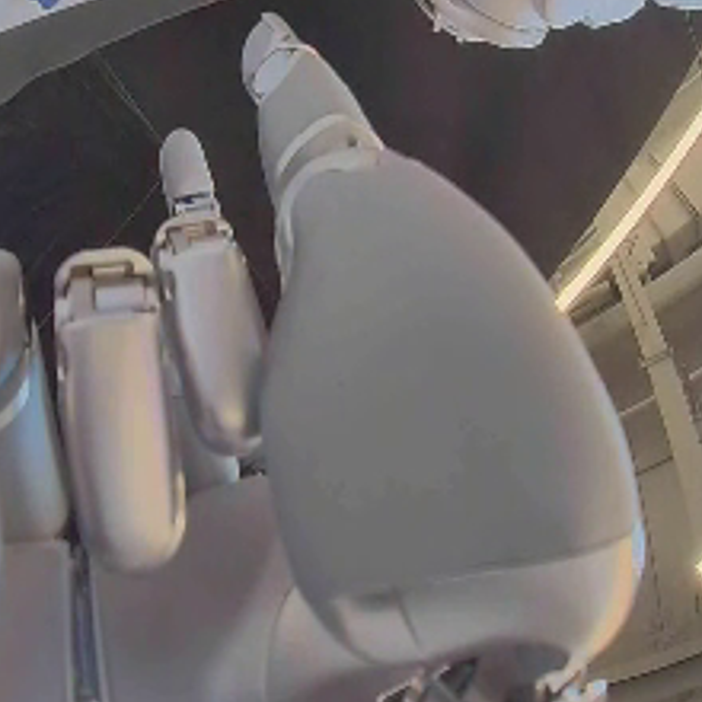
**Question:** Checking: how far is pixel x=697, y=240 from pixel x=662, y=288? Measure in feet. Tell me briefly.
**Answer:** Roughly 1.4 feet.

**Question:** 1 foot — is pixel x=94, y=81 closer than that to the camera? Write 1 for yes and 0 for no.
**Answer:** 0

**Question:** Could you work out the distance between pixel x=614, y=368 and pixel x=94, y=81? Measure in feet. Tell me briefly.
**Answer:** Straight line: 10.0 feet.

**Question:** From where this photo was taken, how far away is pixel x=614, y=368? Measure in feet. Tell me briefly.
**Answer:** 8.6 feet, roughly.

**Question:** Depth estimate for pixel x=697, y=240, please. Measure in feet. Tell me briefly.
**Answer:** Around 8.3 feet.

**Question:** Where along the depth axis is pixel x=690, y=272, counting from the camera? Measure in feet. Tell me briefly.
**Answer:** Depth: 8.1 feet.

